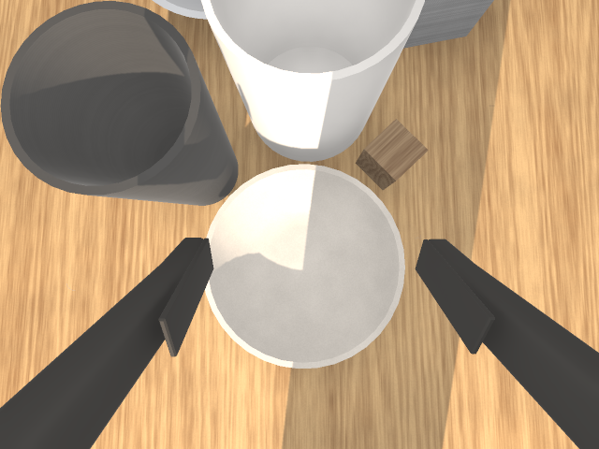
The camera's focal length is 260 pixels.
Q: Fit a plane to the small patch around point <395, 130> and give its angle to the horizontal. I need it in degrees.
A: About 0°
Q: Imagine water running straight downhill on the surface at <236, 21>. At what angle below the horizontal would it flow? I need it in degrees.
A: About 90°
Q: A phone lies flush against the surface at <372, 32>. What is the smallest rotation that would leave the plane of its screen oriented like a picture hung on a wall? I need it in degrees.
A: About 0°
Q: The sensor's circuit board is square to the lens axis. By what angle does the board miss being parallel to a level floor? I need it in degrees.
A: About 5°
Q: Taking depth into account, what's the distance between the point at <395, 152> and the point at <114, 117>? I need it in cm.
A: About 14 centimeters
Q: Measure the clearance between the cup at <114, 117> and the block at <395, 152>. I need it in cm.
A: About 7 centimeters
